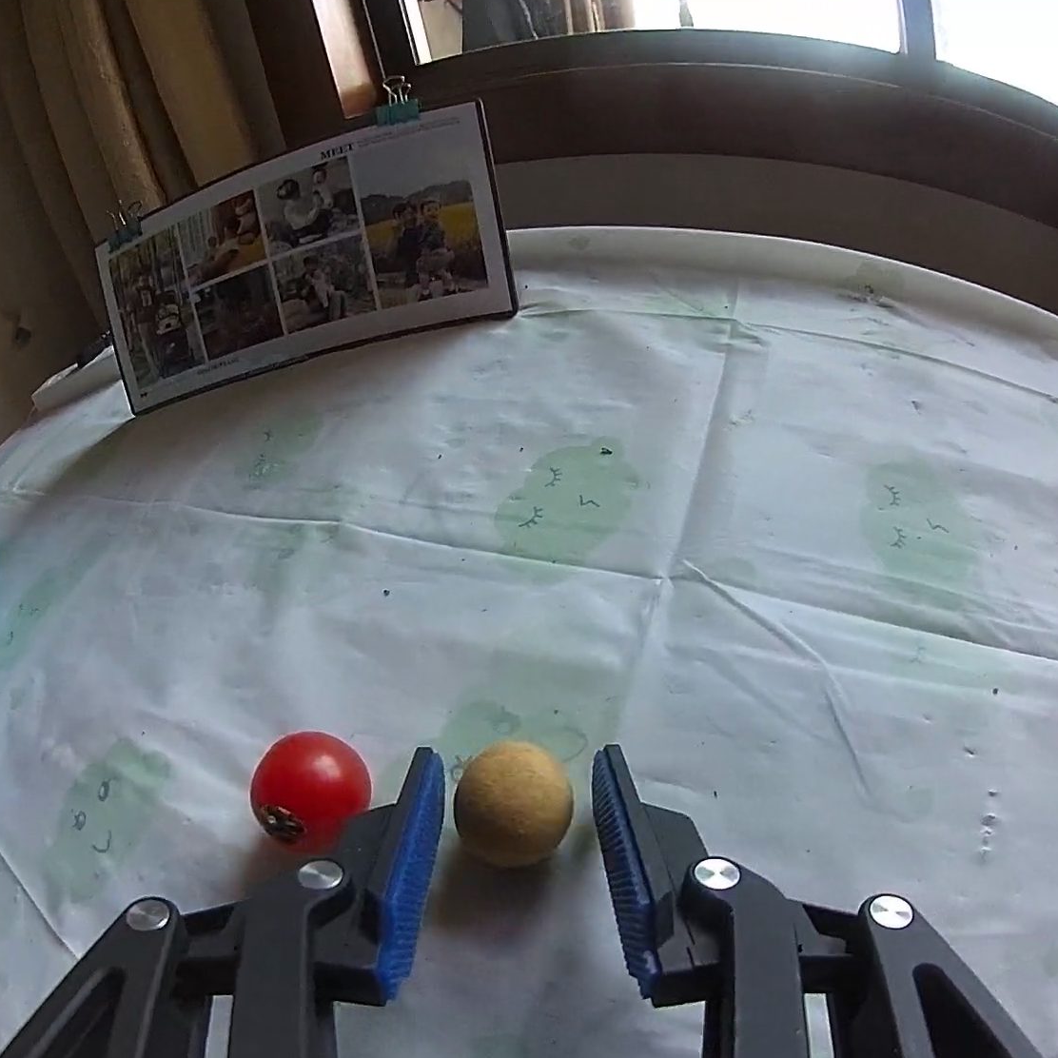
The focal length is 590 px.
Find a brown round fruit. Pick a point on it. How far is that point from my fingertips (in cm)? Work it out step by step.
Where the fingertips would meet: at (522, 776), depth ≈ 12.9 cm
Brown round fruit: at (515, 800), depth ≈ 10.9 cm
Ahead = object depth − fingertip depth = 10.9 − 12.9 = -2.0 cm
Right of the fingertips ≈ -0.2 cm
Down from the fingertips ≈ -0.1 cm
Total distance = √(ahead² + right² + down²) = √((-2.0)² + (-0.2)² + (-0.1)²) = 2.0 cm
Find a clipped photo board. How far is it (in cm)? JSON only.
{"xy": [367, 233], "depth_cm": 28.7}
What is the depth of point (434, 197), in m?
0.28
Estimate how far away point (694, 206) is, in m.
0.51
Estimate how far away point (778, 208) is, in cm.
46.9
